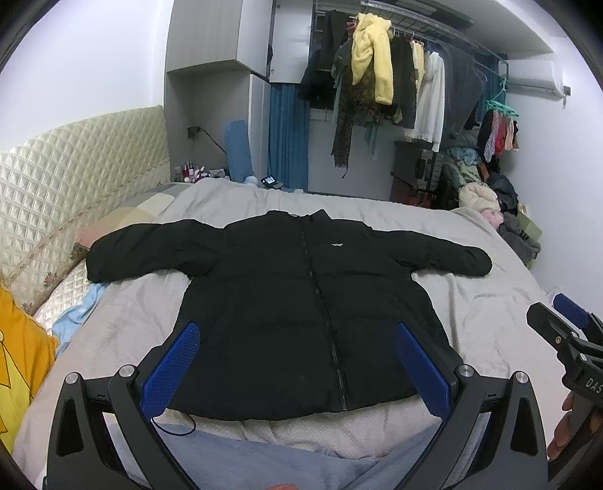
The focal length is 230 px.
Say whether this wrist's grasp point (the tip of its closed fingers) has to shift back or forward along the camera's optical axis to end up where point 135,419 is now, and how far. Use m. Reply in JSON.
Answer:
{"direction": "back", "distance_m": 0.088}

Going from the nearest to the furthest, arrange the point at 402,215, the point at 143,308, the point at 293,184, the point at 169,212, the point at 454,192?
the point at 143,308 < the point at 169,212 < the point at 402,215 < the point at 454,192 < the point at 293,184

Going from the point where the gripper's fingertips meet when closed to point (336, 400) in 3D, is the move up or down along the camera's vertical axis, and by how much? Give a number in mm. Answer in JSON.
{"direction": "down", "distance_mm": 183}

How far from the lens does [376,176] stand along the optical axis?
2.45 meters

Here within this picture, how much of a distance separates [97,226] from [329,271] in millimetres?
835

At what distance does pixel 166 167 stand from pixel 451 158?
2437mm

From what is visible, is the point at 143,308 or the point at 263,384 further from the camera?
the point at 143,308

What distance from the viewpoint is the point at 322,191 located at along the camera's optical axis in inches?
102.03

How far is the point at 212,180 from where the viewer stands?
1083 mm

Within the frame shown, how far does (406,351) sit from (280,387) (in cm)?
27.9

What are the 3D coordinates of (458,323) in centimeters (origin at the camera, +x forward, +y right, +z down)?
(46.8, 41.1, 17.9)

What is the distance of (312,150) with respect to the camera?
2315mm

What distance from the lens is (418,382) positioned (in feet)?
0.25

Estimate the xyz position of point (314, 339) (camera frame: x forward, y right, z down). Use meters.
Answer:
(0.389, 0.031, 0.150)

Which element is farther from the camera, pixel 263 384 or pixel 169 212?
pixel 169 212

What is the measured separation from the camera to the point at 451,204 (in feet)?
6.03

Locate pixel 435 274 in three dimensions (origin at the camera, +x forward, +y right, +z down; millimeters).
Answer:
(641, 437, 65)

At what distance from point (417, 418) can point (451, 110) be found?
1.88 metres

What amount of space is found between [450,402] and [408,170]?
2.36 metres

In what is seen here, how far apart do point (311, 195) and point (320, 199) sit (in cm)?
7.3

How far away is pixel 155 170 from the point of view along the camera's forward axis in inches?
41.67

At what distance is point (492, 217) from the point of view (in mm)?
1422

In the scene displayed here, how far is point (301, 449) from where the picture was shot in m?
0.26

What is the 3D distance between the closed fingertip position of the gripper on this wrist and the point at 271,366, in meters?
0.26

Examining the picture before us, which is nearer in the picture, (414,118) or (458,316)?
(458,316)

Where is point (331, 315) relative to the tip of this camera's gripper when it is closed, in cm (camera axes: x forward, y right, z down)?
(31.2, 6.7, 8.6)

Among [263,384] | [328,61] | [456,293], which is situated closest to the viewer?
[263,384]
